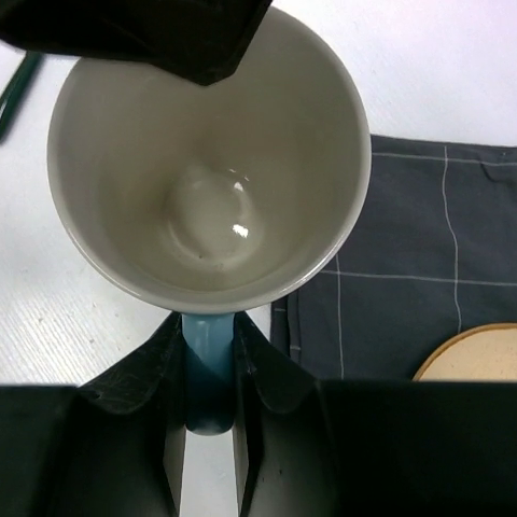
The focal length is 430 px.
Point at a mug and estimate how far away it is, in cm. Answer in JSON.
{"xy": [192, 141], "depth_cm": 15.0}
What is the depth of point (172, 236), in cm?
16.3
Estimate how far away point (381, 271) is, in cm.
30.9
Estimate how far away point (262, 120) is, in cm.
13.8
